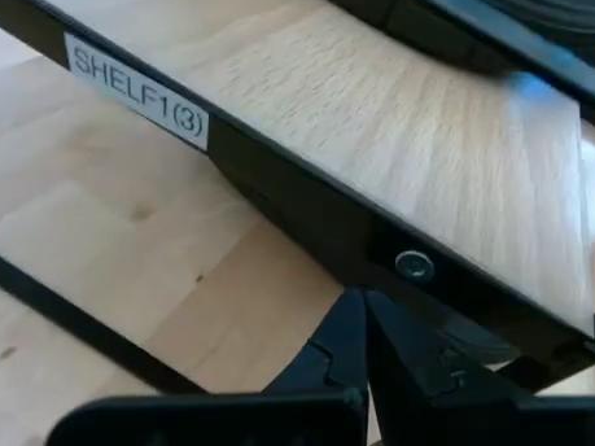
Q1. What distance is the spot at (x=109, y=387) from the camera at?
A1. Its depth is about 7 inches.

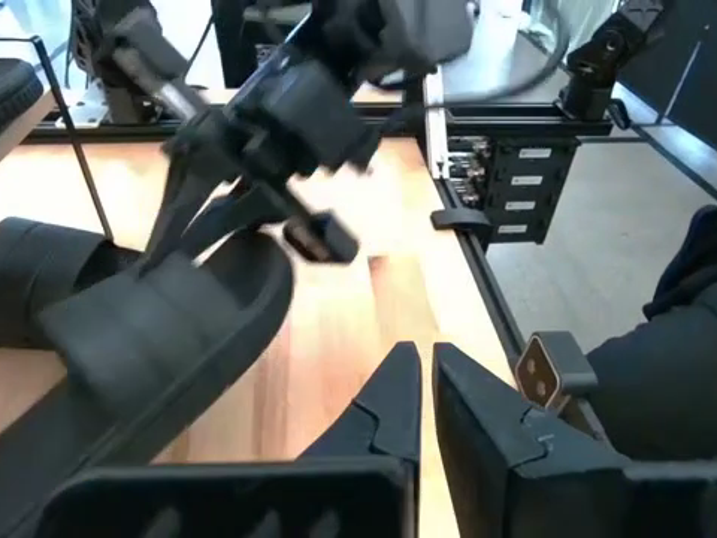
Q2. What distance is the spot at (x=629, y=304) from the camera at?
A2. Its depth is about 62 inches.

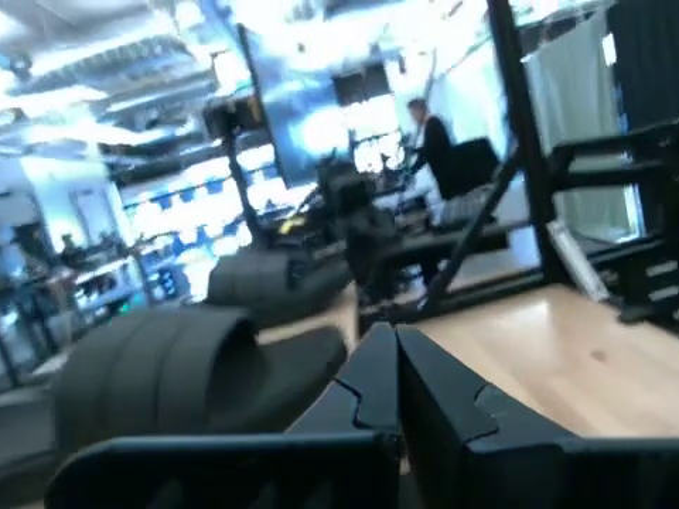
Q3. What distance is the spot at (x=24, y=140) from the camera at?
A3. Its depth is about 171 inches.

